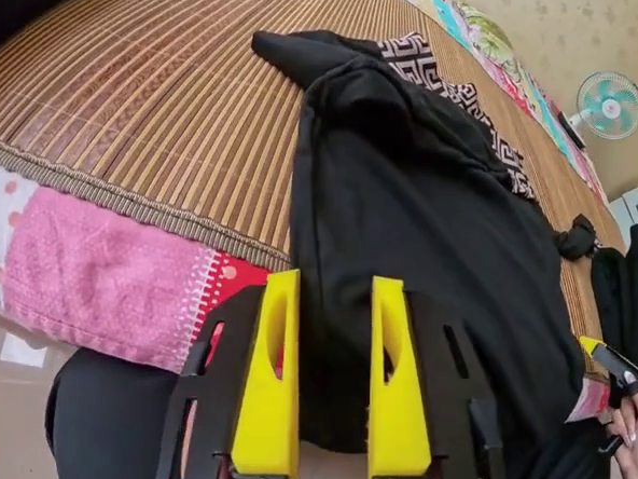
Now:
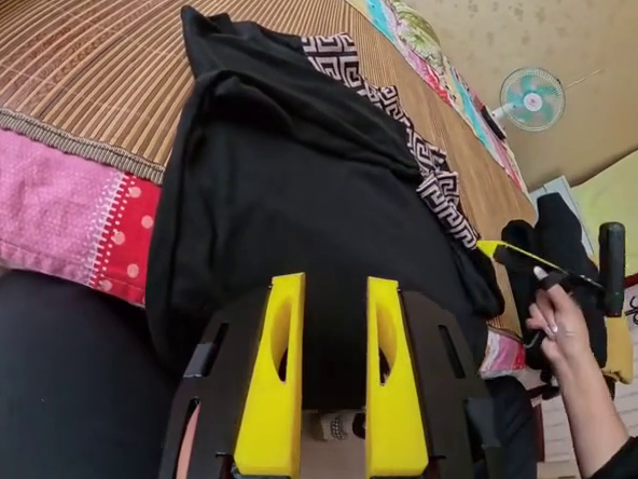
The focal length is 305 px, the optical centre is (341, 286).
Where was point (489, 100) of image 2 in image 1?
[566, 106]
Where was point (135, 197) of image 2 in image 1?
[230, 279]
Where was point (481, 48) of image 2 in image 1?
[554, 51]
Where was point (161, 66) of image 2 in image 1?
[243, 101]
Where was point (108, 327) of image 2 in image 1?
hidden
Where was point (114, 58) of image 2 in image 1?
[187, 95]
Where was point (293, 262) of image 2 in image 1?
hidden
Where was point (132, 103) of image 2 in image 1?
[215, 153]
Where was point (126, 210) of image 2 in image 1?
[222, 296]
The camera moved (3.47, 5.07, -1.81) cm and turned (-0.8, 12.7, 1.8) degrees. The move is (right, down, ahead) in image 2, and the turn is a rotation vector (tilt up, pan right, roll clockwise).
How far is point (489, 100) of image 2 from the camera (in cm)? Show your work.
Same point in image 1: (566, 106)
Lens distortion: too large to triangulate
Estimated depth ≈ 151.6 cm
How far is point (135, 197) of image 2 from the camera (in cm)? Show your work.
Same point in image 1: (230, 279)
Lens distortion: too large to triangulate
Estimated depth ≈ 15.7 cm
